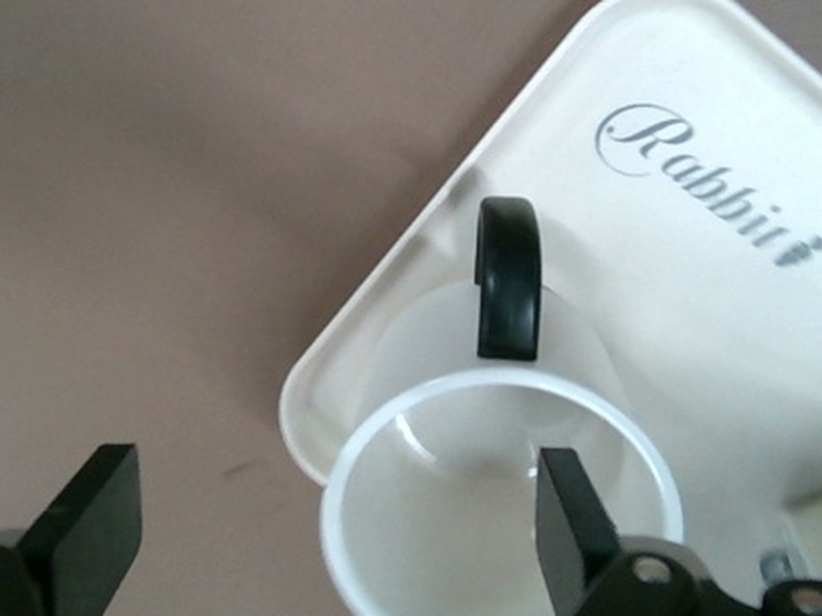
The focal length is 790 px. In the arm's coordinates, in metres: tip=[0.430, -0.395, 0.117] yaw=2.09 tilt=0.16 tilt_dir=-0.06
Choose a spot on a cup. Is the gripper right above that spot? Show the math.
Cup: pixel (431, 487)
Where the gripper would land: (355, 424)
Offset right in the picture ≈ 0.016 m
Offset up in the picture ≈ -0.063 m
Picture right, in the arm's axes = (cos(yaw), sin(yaw)) = (cos(2.09), sin(2.09)) = (-0.496, 0.868)
Picture up, in the arm's axes = (-sin(yaw), cos(yaw)) = (-0.868, -0.496)
Move = offset right · picture right + offset up · picture up = 0.016 · (-0.496, 0.868) + (-0.063) · (-0.868, -0.496) = (0.047, 0.045) m
Goal = tip + move = (0.430, -0.395) + (0.047, 0.045) = (0.477, -0.350) m
Distance to move = √(0.047² + 0.045²) = 0.065 m
Lined up (within 0.02 m)? 0.065 ≥ 0.02, so no
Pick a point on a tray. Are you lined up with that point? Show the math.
Tray: pixel (808, 310)
Where the gripper would land: (355, 424)
Offset right in the picture ≈ 0.144 m
Offset up in the picture ≈ 0.000 m
Picture right, in the arm's axes = (cos(yaw), sin(yaw)) = (cos(2.09), sin(2.09)) = (-0.496, 0.868)
Picture up, in the arm's axes = (-sin(yaw), cos(yaw)) = (-0.868, -0.496)
Move = offset right · picture right + offset up · picture up = 0.144 · (-0.496, 0.868) + 0.000 · (-0.868, -0.496) = (-0.071, 0.125) m
Goal = tip + move = (0.430, -0.395) + (-0.071, 0.125) = (0.359, -0.270) m
Distance to move = √((-0.071)² + 0.125²) = 0.144 m
Lined up (within 0.02 m)? 0.144 ≥ 0.02, so no
